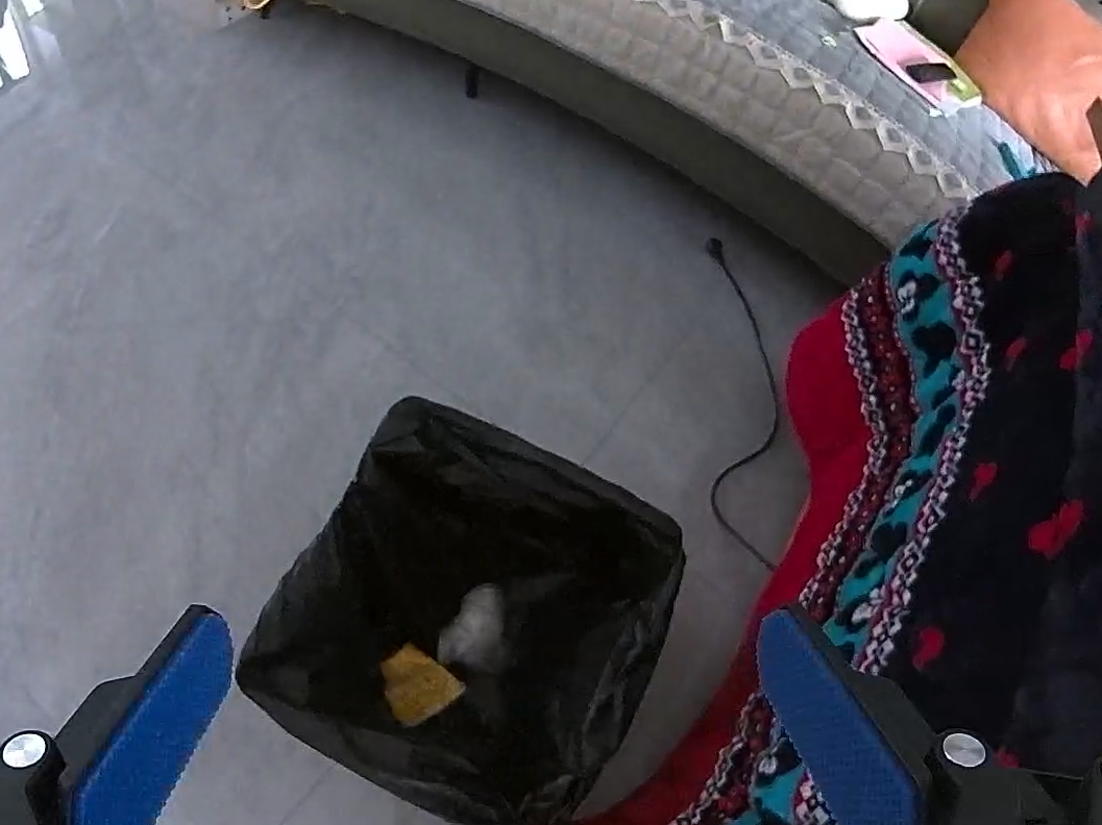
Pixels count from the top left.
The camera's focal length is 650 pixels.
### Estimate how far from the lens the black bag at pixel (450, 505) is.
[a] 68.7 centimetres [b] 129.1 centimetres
a

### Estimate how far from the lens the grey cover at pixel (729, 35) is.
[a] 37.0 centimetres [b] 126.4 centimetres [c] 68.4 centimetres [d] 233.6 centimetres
c

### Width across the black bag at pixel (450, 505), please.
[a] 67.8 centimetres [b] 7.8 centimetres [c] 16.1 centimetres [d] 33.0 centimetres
d

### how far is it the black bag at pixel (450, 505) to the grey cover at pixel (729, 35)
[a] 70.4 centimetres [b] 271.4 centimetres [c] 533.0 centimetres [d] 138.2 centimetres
a

